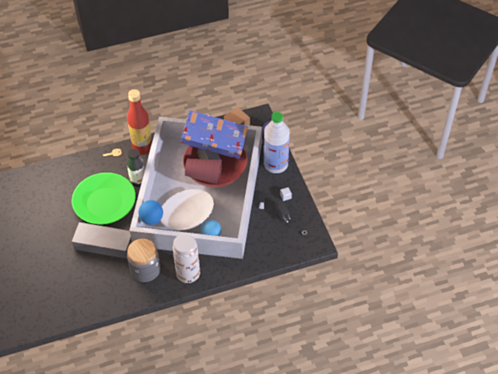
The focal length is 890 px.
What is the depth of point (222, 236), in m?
2.408
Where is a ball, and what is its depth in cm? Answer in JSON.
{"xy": [150, 212], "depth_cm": 232.9}
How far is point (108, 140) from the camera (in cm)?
375.1
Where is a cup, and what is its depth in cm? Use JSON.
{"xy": [204, 170], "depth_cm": 241.6}
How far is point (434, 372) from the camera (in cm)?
311.3
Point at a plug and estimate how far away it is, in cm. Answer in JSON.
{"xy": [282, 210], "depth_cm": 242.1}
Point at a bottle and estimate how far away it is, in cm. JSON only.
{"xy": [276, 144], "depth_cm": 243.5}
